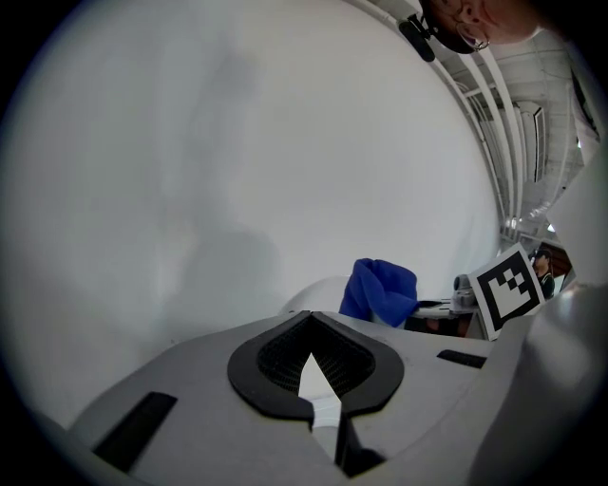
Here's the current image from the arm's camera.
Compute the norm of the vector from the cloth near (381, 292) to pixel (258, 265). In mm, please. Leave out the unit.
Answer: 471
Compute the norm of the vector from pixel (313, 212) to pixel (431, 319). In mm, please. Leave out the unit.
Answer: 480
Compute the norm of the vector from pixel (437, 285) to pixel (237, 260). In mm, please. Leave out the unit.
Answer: 1637
